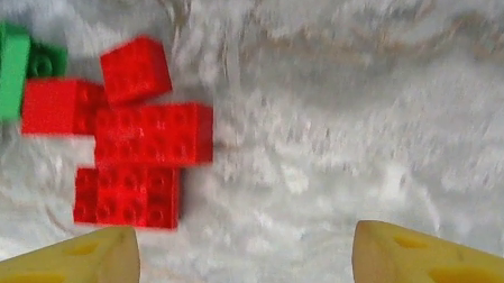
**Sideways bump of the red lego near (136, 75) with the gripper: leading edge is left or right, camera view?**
left

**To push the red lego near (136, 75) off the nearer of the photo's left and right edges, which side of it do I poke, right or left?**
right

